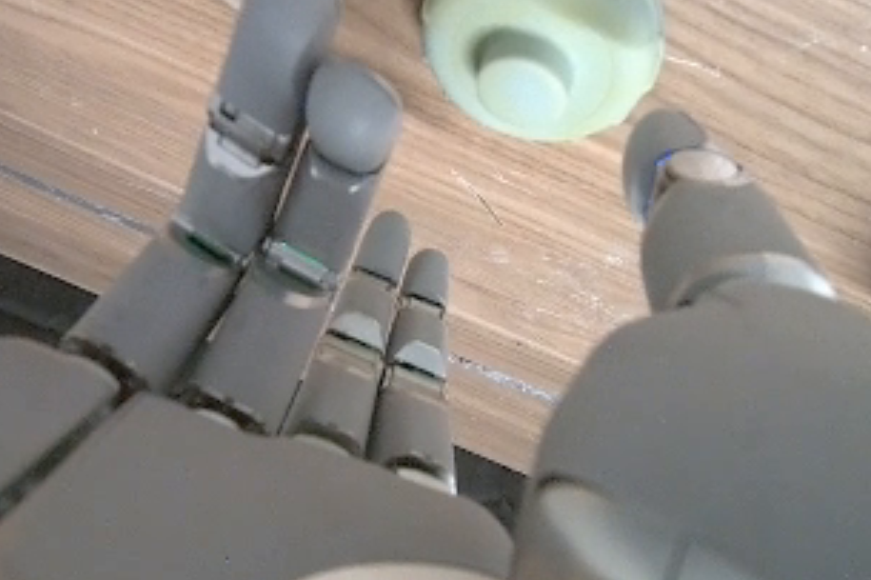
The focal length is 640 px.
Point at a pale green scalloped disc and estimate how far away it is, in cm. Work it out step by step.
Pixel: (541, 27)
Edge pixels: (421, 28), (663, 28)
Span in pixels = 663 - 421 = 242 px
Real span ≈ 6.1 cm
Distance from the camera = focal length * real span / span in pixels = 640 * 6.1 / 242 = 16.1 cm
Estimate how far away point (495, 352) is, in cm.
41.2
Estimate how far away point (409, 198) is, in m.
0.287
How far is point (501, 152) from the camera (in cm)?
23.6
